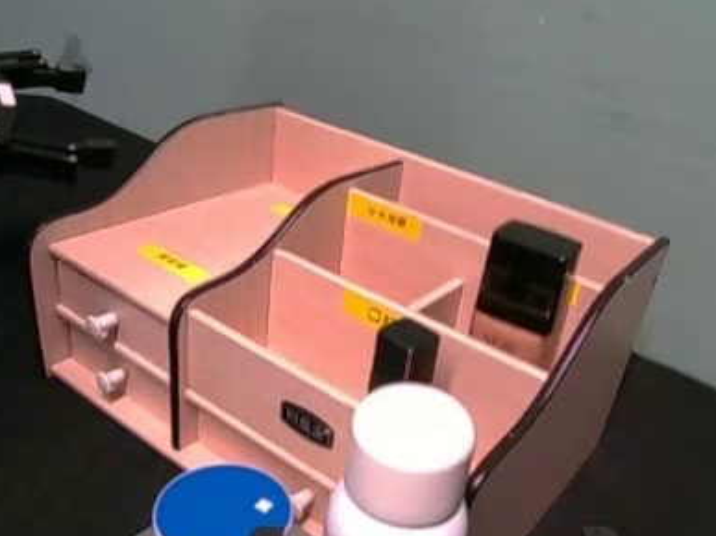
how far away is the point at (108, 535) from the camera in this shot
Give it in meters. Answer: 0.33m.
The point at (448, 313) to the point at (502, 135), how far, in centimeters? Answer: I get 24cm.
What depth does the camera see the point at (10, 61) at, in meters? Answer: The point at (10, 61) sits about 0.48m away.
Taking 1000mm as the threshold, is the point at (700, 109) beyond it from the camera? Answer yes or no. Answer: no
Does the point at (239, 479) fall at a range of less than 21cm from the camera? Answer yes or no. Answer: no
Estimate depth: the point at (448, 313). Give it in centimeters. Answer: About 38cm from the camera.
